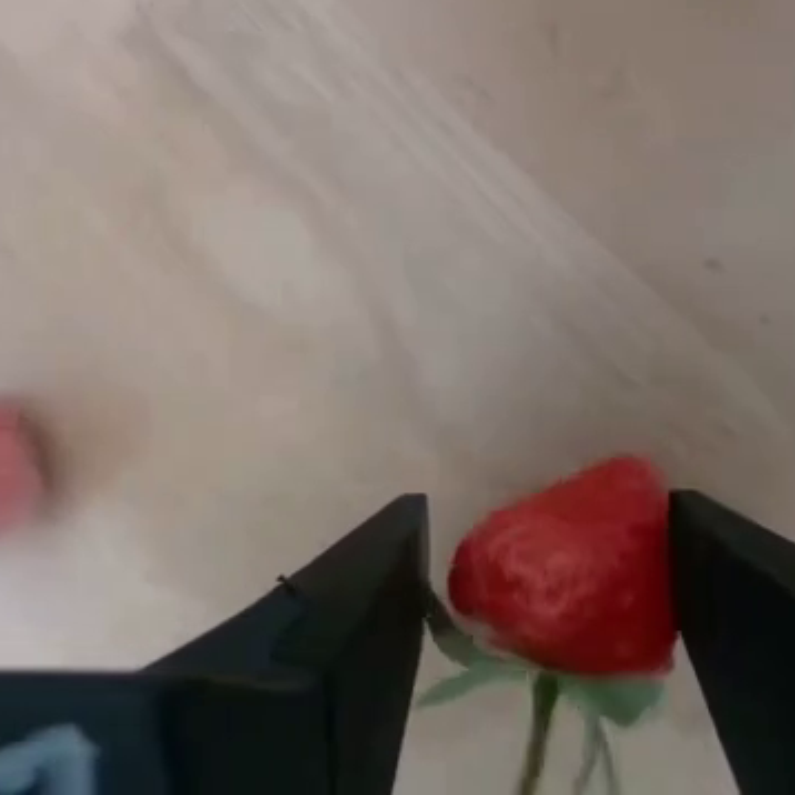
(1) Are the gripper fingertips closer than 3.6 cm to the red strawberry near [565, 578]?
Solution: Yes
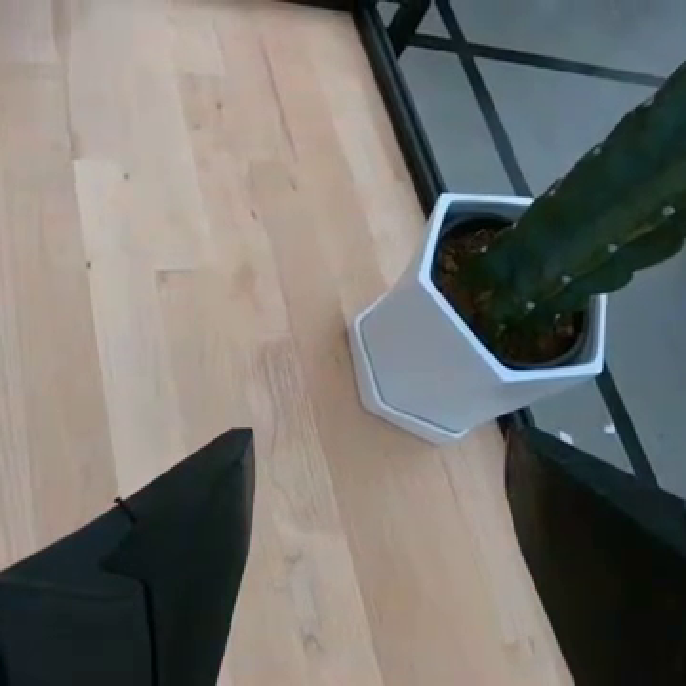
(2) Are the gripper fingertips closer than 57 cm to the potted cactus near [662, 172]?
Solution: Yes
